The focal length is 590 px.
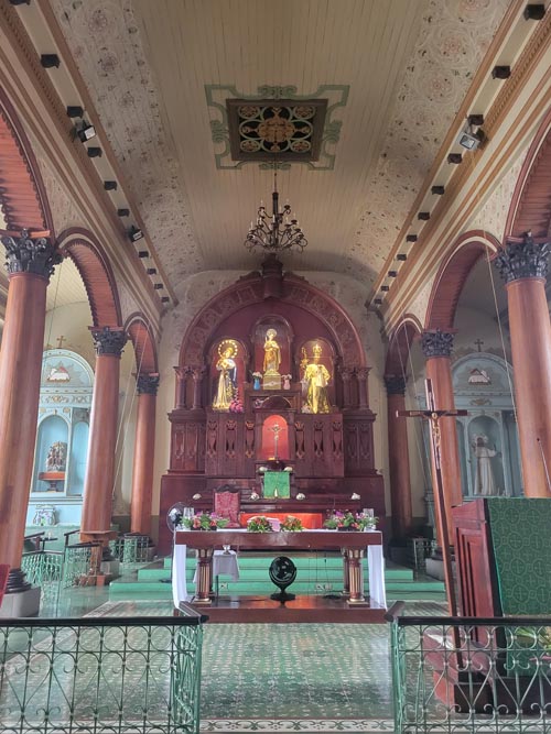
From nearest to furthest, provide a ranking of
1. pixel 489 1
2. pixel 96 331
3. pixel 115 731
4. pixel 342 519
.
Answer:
pixel 115 731
pixel 489 1
pixel 342 519
pixel 96 331

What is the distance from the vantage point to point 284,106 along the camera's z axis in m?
8.81

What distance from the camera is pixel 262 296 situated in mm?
15227

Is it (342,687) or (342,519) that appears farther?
(342,519)

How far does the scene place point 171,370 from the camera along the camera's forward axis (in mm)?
15414

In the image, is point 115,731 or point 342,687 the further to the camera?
point 342,687

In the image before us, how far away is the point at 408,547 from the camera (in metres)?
13.8

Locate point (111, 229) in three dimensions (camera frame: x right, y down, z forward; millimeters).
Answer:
(-2854, -2402, 10258)

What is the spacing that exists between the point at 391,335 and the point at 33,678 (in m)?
11.3

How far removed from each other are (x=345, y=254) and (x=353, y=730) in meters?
11.8

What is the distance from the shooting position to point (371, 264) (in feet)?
46.1

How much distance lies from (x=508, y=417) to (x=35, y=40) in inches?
502

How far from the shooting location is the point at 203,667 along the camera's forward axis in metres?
5.35

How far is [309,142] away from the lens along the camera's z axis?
9.69m

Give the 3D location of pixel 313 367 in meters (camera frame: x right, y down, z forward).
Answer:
(0.97, 0.00, 14.95)

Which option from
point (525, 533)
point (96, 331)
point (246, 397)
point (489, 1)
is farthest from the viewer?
point (246, 397)

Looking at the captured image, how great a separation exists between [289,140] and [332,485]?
25.4 ft

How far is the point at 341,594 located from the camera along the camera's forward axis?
8547 mm

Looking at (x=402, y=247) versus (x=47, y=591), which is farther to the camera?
(x=402, y=247)

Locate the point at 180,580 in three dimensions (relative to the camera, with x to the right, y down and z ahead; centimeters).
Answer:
(-125, 279, 769)

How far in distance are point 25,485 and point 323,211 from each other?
8008 millimetres

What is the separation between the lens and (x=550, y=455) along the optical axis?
680cm

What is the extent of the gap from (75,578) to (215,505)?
3.12m
